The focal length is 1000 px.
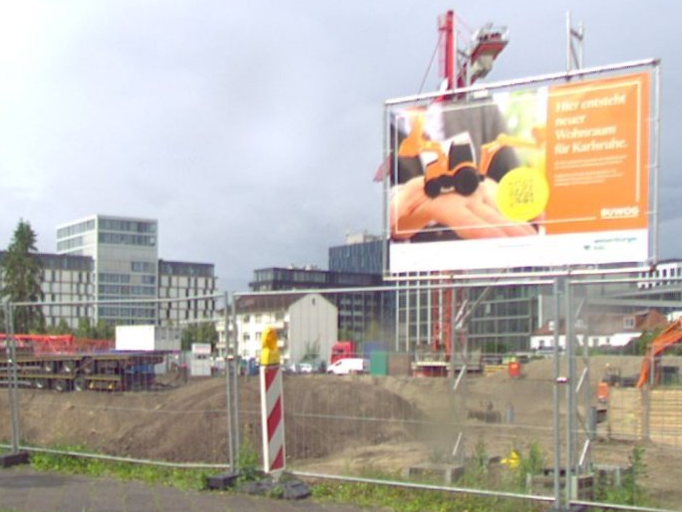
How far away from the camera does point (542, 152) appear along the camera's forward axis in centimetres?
1148

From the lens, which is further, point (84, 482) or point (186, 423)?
point (186, 423)

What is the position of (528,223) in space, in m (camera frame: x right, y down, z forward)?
(2.01, -0.32, 11.51)

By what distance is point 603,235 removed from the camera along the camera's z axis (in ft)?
36.5

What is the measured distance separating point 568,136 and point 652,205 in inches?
45.9

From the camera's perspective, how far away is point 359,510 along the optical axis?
9085mm

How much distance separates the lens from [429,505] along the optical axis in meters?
9.21

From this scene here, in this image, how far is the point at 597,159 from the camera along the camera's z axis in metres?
11.2

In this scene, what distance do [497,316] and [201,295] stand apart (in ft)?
10.7

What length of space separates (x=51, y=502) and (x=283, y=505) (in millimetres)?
2194

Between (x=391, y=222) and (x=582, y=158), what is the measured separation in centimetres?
227

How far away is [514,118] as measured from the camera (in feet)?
38.4

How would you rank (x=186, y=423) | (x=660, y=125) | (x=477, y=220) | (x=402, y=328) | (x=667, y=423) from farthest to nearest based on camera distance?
(x=667, y=423)
(x=186, y=423)
(x=477, y=220)
(x=660, y=125)
(x=402, y=328)

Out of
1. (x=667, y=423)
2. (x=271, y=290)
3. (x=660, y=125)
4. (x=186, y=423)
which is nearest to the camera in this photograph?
(x=271, y=290)

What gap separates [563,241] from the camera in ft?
37.2

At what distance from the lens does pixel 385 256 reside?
12362mm

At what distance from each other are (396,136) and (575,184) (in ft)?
7.35

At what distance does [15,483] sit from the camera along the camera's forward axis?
10491mm

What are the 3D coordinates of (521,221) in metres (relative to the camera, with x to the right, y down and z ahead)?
(1.94, -0.35, 11.54)

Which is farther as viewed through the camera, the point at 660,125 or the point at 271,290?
the point at 660,125

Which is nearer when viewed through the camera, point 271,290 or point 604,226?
point 271,290

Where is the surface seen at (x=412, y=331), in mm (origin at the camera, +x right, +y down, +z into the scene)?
(627, 673, 9210)

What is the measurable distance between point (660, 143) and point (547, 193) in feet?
3.92
